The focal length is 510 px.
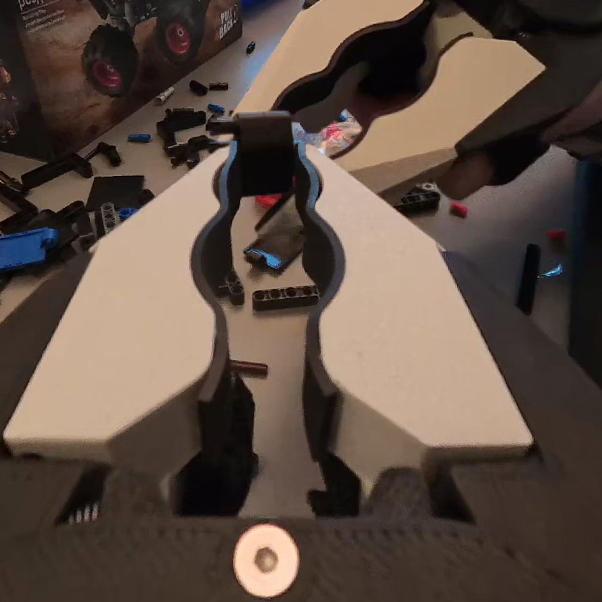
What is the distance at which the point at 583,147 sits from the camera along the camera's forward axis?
27.5 centimetres

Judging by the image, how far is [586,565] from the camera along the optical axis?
0.198 ft

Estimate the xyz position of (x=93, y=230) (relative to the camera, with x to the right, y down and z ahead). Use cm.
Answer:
(-12.0, -4.3, 28.6)

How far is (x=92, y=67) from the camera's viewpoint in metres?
0.32

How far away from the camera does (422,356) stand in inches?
3.09

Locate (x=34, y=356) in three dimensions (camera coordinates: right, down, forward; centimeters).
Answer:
(-3.9, 0.7, 7.5)

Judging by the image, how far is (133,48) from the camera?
1.129ft

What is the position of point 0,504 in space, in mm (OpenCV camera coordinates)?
(-34, 22, 61)

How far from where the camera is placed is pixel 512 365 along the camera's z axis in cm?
7.8

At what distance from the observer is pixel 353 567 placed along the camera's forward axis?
55 millimetres

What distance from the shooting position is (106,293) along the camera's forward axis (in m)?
0.09

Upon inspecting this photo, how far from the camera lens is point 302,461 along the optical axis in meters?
0.22
